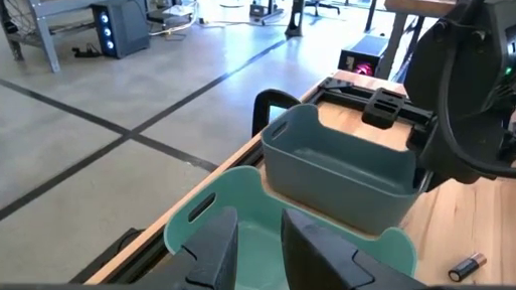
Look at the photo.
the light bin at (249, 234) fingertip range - 29 centimetres
